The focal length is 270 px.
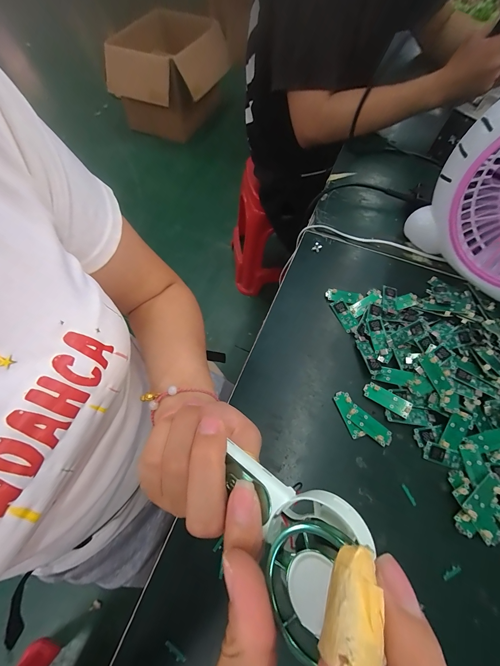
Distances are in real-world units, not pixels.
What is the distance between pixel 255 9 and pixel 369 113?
0.304m

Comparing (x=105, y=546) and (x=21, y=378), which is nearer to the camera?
(x=21, y=378)

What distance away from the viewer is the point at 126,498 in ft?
1.038

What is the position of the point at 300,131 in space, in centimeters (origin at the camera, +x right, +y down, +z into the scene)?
(10.7, -42.8, 56.9)

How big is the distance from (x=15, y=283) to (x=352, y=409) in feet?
1.021

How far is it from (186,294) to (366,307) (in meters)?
0.238

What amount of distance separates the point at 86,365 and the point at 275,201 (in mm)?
839

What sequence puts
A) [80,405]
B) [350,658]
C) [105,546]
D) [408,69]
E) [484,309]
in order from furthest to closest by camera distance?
[408,69] > [484,309] > [105,546] > [80,405] > [350,658]

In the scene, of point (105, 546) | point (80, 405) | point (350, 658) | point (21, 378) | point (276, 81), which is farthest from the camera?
point (276, 81)

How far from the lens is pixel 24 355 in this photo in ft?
0.501

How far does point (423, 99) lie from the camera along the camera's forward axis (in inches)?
20.66

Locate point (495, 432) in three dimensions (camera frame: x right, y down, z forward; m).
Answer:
(0.267, 0.108, 0.290)

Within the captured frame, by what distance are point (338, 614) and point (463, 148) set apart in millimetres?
441

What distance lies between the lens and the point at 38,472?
15.7 centimetres

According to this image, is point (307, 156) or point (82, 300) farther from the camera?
point (307, 156)

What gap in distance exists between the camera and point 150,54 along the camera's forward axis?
1.424m

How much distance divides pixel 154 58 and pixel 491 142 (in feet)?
6.081

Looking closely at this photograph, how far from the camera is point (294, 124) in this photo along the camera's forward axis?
56.9 centimetres

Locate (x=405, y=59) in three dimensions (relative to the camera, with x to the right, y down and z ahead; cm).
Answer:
(43.6, -76.8, 75.1)

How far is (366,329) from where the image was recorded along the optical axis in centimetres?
34.5

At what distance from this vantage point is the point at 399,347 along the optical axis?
0.330 m

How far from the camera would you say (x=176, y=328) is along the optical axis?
0.286 meters

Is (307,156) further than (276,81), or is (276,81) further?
(307,156)
